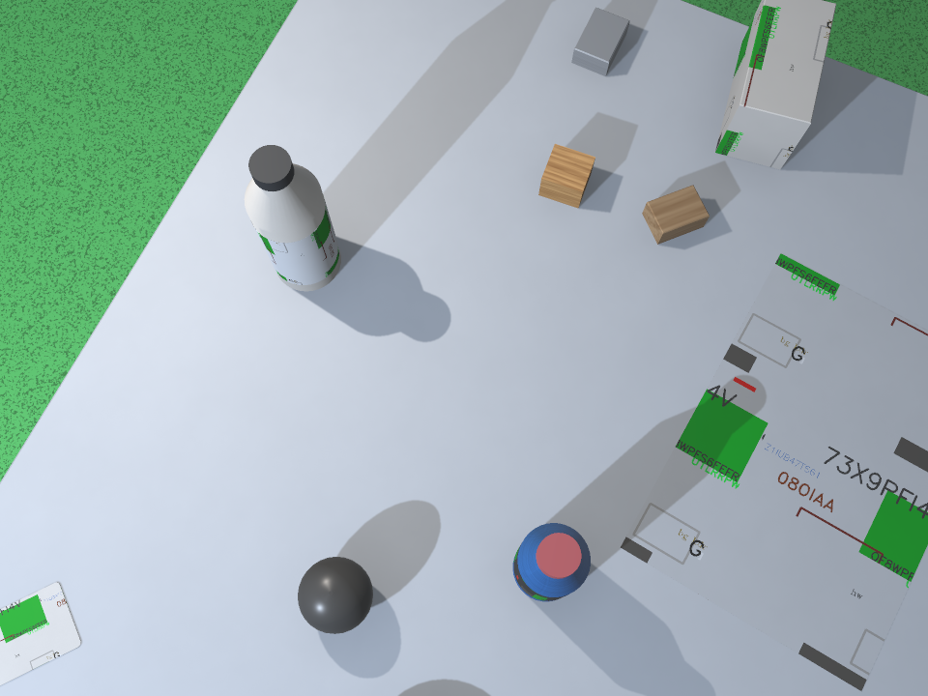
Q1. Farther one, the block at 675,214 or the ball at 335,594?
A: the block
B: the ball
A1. A

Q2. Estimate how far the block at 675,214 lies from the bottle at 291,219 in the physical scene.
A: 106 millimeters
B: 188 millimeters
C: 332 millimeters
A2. C

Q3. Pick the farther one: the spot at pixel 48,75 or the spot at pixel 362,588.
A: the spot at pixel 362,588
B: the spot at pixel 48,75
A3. B

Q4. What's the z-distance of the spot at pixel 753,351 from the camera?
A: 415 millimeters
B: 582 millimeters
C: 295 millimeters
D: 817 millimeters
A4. D

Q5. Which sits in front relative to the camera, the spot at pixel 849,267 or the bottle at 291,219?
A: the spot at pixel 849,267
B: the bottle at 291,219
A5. B

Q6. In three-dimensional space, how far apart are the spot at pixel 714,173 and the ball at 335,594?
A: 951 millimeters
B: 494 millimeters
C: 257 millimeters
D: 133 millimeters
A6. B

